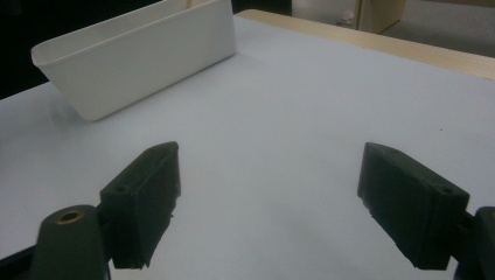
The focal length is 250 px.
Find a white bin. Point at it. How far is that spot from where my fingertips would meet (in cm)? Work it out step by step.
Where the fingertips would meet: at (267, 154), depth ≈ 11.2 cm
White bin: at (109, 63), depth ≈ 32.0 cm
Ahead = object depth - fingertip depth = 32.0 - 11.2 = 20.8 cm
Right of the fingertips ≈ -18.4 cm
Down from the fingertips ≈ -10.3 cm
Total distance = √(ahead² + right² + down²) = √(20.8² + (-18.4)² + (-10.3)²) = 29.6 cm
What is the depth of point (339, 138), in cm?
26.1
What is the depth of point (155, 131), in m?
0.316
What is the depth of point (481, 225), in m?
0.058
